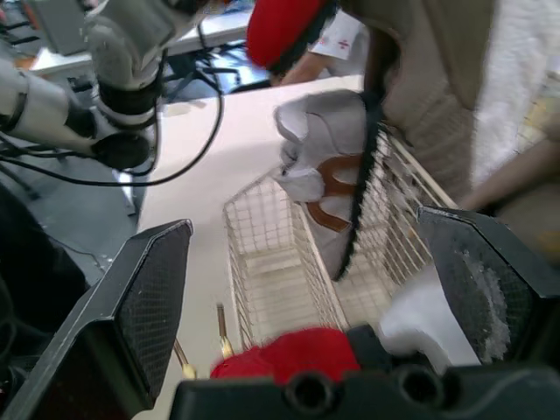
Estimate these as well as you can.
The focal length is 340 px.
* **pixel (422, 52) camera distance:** 183 millimetres.
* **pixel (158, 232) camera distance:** 84 millimetres.
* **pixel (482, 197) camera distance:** 144 millimetres.
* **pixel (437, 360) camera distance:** 108 millimetres.
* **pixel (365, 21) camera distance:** 192 millimetres.
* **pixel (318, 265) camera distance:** 223 millimetres.
